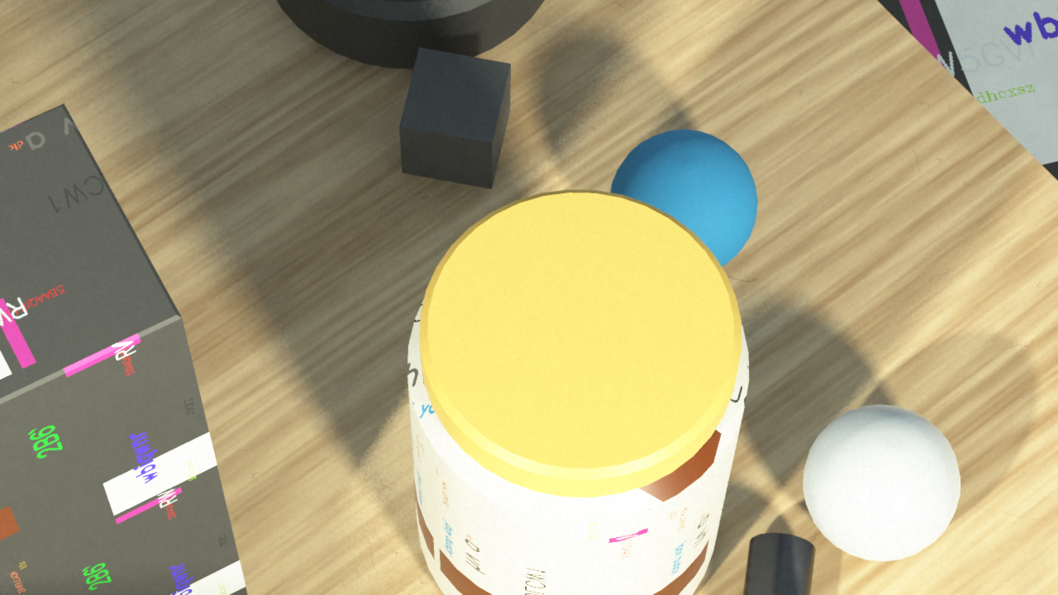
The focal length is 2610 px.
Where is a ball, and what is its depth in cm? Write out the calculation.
Location: (694, 187)
Opposite edges: (637, 146), (754, 225)
Size in the image = √((754 − 637)² + (225 − 146)²) = 141 px
True size ≈ 4.0 cm
Depth = focal length × true size / size in the image = 2610 × 4.0 / 141 = 74.0 cm
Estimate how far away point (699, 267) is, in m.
0.630
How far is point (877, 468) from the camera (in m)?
0.696
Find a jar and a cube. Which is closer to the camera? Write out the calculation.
Jar: pixel (574, 401), depth ≈ 61.4 cm
Cube: pixel (455, 117), depth ≈ 75.9 cm
Compare the depths: 61.4 < 75.9
Answer: jar
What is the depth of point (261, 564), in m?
0.726
